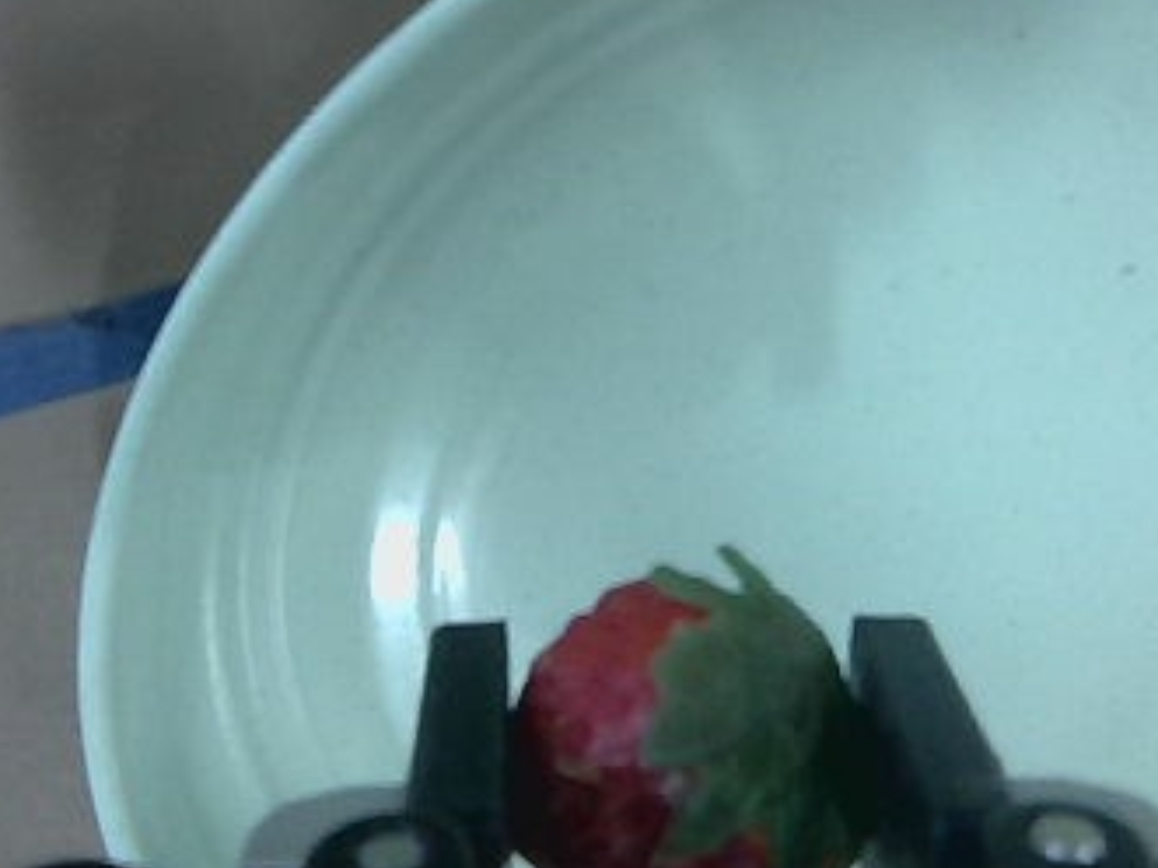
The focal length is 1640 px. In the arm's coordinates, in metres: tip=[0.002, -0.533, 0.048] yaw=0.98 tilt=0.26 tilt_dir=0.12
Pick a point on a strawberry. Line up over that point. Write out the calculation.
Strawberry: at (694, 789)
Going straight down, the gripper lands at: (688, 710)
Gap right in the image ≈ -0.004 m
Gap up in the image ≈ 0.010 m (measured parallel to the ground, though from here the point appears below the landing spot)
Image right, in the arm's axes = (cos(yaw), sin(yaw)) = (cos(0.98), sin(0.98)) = (0.557, 0.830)
Image up, in the arm's axes = (-sin(yaw), cos(yaw)) = (-0.830, 0.557)
Move = gap right × image right + gap up × image up = -0.004 × (0.557, 0.830) + 0.010 × (-0.830, 0.557) = (-0.011, 0.002) m
Target = tip + move = (0.002, -0.533) + (-0.011, 0.002) = (-0.009, -0.531) m
Length of the move = √((-0.011)² + 0.002²) = 0.011 m
Already lined up (within 0.02 m)? 0.011 < 0.02, so yes
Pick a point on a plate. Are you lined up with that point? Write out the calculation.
Plate: at (1058, 204)
Going straight down, the gripper lands at: (688, 710)
Gap right in the image ≈ 0.052 m
Gap up in the image ≈ 0.035 m
Image right, in the arm's axes = (cos(yaw), sin(yaw)) = (cos(0.98), sin(0.98)) = (0.557, 0.830)
Image up, in the arm's axes = (-sin(yaw), cos(yaw)) = (-0.830, 0.557)
Move = gap right × image right + gap up × image up = 0.052 × (0.557, 0.830) + 0.035 × (-0.830, 0.557) = (0.000, 0.063) m
Target = tip + move = (0.002, -0.533) + (0.000, 0.063) = (0.002, -0.470) m
Length of the move = √(0.000² + 0.063²) = 0.063 m
Lined up (within 0.02 m)? 0.063 ≥ 0.02, so no
